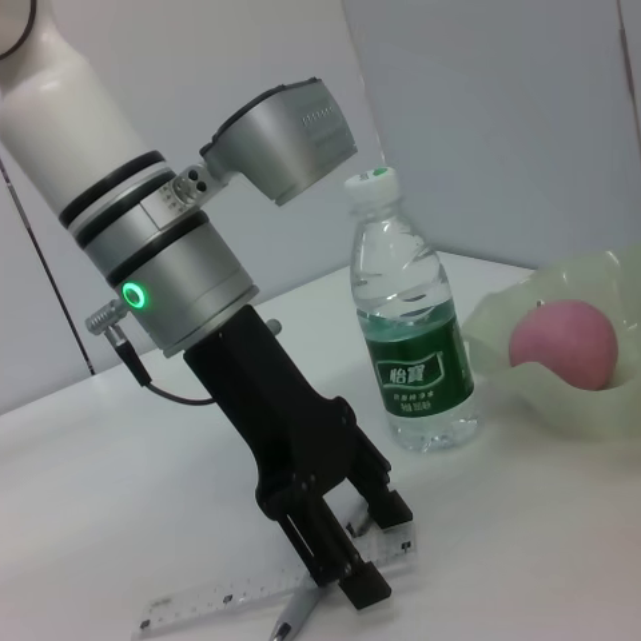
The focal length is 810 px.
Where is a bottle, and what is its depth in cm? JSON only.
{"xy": [410, 341], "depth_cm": 48.7}
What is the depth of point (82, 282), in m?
0.858
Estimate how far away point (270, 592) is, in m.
0.428
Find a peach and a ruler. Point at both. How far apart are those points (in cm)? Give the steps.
Peach: pixel (564, 345), depth ≈ 50.0 cm
Ruler: pixel (257, 597), depth ≈ 42.9 cm
Gap across the image ≈ 22.6 cm
Depth gap = 50.0 - 42.9 = 7.1 cm
Distance = sqrt(gap across the image^2 + depth gap^2) = sqrt(22.6^2 + 7.1^2) = 23.7 cm
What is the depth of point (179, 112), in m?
0.858
